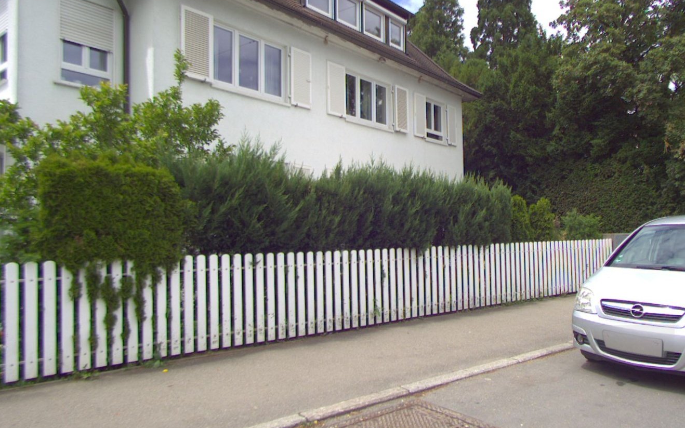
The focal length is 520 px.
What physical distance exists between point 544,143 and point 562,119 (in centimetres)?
146

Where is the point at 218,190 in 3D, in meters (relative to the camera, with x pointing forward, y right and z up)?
(5.94, -1.39, 0.25)

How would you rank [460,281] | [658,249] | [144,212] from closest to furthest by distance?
[144,212]
[658,249]
[460,281]

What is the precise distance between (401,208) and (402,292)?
1.36m

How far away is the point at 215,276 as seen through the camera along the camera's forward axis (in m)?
6.31

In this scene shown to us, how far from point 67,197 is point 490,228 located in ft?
20.8

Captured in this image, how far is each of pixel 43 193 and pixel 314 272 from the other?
3.13 meters

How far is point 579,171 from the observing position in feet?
61.9

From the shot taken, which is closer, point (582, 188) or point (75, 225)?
point (75, 225)

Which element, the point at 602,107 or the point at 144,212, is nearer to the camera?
the point at 144,212

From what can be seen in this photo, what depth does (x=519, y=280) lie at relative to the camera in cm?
908

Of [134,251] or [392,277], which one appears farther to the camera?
[392,277]

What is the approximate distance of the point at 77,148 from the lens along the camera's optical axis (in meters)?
5.76

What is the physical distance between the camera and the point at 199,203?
579 centimetres

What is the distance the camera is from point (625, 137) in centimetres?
1928

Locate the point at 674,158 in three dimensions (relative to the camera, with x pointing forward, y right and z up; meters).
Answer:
(16.25, 10.94, 1.77)

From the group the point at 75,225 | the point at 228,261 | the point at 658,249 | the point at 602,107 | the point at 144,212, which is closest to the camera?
the point at 75,225

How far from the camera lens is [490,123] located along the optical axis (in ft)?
74.0

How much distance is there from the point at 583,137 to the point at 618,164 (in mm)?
1637

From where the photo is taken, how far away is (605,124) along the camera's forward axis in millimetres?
17827

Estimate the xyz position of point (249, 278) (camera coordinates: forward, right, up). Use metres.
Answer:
(6.08, -1.06, -0.72)

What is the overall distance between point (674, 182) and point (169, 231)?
16758 mm

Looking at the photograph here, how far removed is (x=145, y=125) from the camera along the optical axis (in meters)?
7.61
